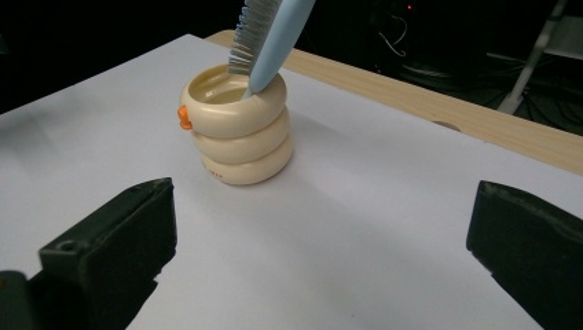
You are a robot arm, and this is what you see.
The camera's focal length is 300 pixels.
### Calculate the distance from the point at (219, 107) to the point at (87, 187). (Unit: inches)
8.4 in

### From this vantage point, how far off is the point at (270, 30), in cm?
20.4 cm

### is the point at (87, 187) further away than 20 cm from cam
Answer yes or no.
yes

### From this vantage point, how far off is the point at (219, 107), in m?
0.250 m

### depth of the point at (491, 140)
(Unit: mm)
351 mm

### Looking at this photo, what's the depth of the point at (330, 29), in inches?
54.9 in

